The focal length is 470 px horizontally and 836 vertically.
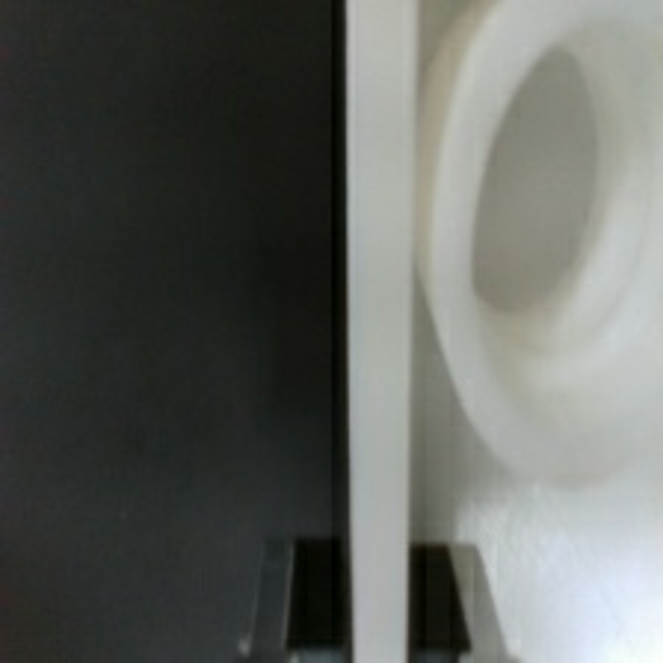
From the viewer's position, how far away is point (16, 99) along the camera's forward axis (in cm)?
10.0

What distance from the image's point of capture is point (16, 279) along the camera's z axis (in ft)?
0.349

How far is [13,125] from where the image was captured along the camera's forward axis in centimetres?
10.1

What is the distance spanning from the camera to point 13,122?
0.329 feet

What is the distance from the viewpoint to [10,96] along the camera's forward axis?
99 millimetres
